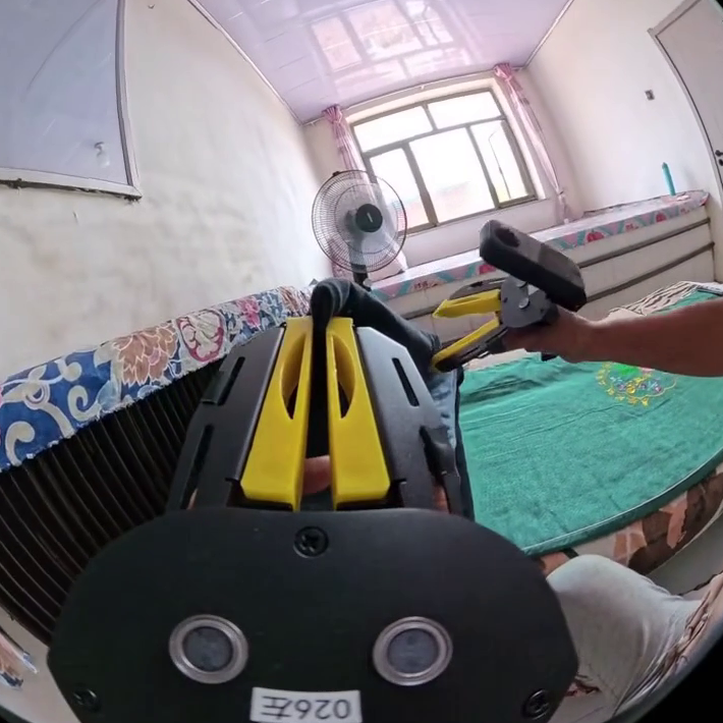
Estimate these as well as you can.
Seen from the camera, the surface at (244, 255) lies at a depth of 120.1cm.
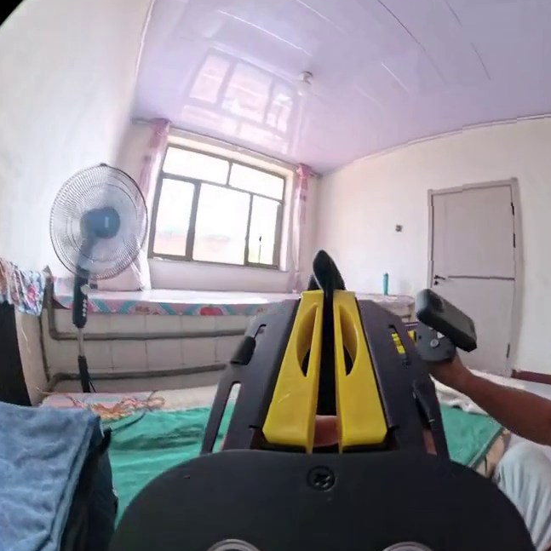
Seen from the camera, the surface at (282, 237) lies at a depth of 386.1cm.
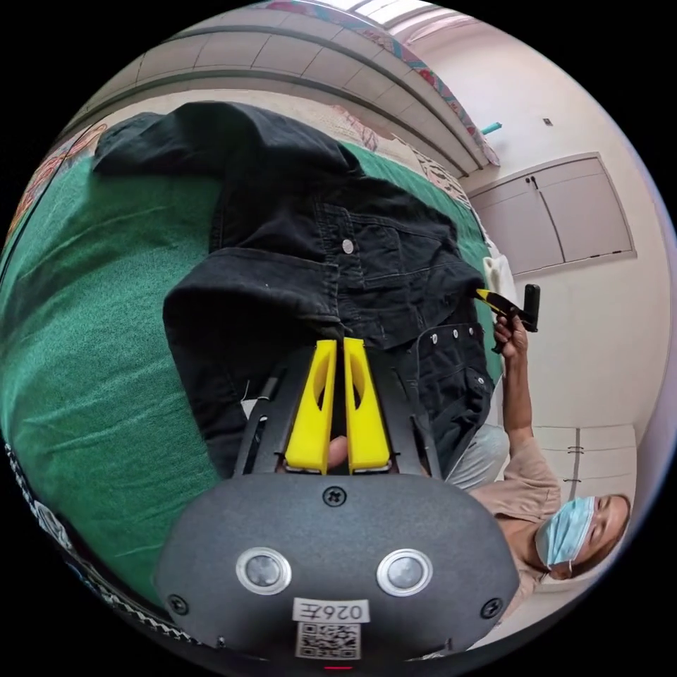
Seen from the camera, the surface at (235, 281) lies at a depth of 13.7cm.
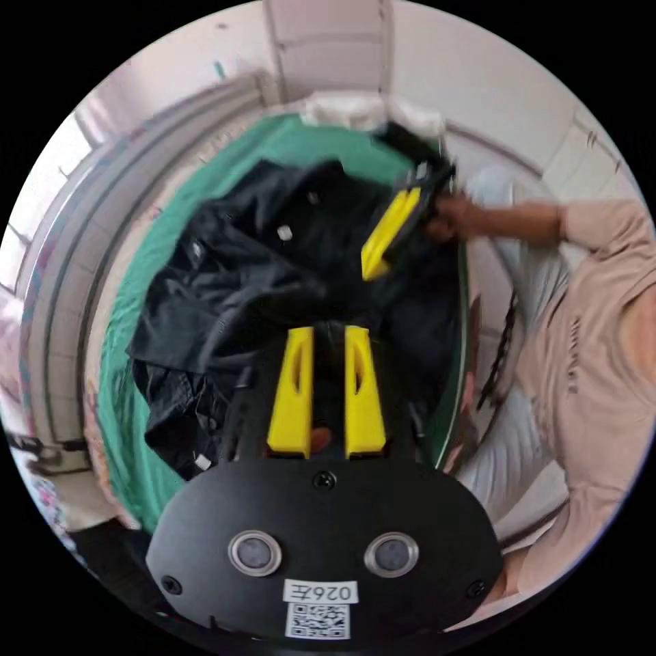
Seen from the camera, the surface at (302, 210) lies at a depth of 31.9cm.
